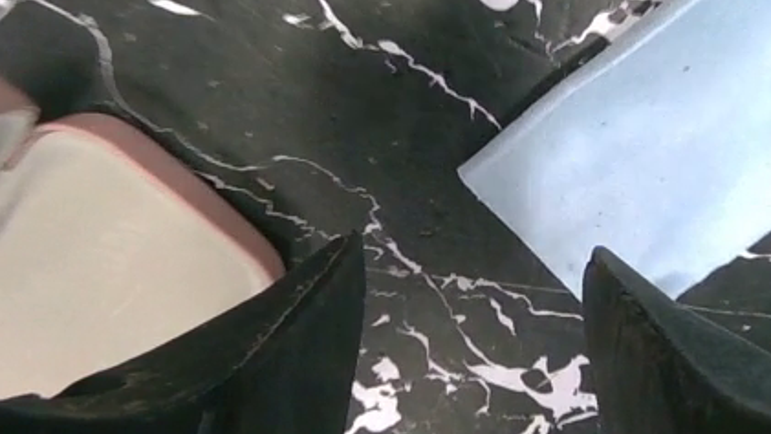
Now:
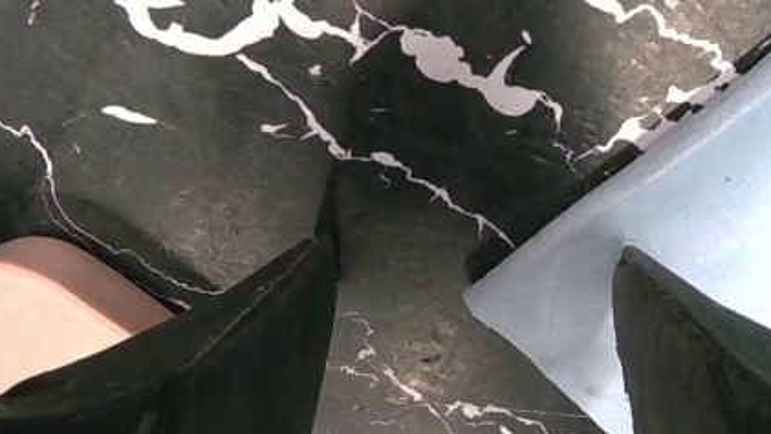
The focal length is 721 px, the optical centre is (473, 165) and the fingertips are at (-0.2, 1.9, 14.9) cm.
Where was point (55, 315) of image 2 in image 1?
[113, 182]
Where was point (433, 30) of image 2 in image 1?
out of view
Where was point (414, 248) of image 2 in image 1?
[415, 128]
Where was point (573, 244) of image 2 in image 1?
[552, 125]
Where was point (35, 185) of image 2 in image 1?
[95, 69]
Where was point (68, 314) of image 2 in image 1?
[124, 179]
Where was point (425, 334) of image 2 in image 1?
[424, 208]
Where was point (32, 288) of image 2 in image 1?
[93, 154]
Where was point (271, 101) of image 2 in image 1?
out of view
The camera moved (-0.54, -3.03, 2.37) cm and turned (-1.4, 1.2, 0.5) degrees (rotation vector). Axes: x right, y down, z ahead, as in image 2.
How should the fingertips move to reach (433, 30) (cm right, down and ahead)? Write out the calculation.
Same point in image 1: out of view, so can't triangulate
Depth by eye ≈ 13.5 cm
Right of the camera = (x − centre x) × depth / focal length = (433 − 473) × 13.5 / 721 = -0.7 cm
Down from the camera = (y − centre y) × depth / focal length = (30 − 165) × 13.5 / 721 = -2.5 cm
Offset = (right, down, depth) − fingertips = (-0.7, -2.5, 13.5) − (-0.2, 1.9, 14.9) = (-0.5, -4.4, -1.4) cm
Would closing now pinch that exact spot? no
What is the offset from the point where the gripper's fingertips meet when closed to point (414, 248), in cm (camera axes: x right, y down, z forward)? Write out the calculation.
Same point in image 1: (415, 128)
Lens distortion: small
Corrected for the turn = (415, 128) rotated by (1.4, -1.2, -0.5) degrees = (399, 111)
Shift in y = 111 − 248 = -137 px
Pixels from centre = 111 − 165 = -54 px
Depth = (focal length × move down − pixels from centre × move ahead) / shift = (721 × (-3.03) − (-54) × 2.37) / (-137) = (-2184.63 − (-127.98)) / (-137) = -2056.65 / (-137) = 15.0 cm
Right of the camera = (x − centre x) × depth / focal length = (414 − 473) × 15.0 / 721 = -1.2 cm
Down from the camera = (y − centre y) × depth / focal length = (248 − 165) × 15.0 / 721 = 1.7 cm
Offset = (right, down, depth) − fingertips = (-1.2, 1.7, 15.0) − (-0.2, 1.9, 14.9) = (-1.0, -0.2, 0.1) cm
Would closing now pinch that exact spot? yes
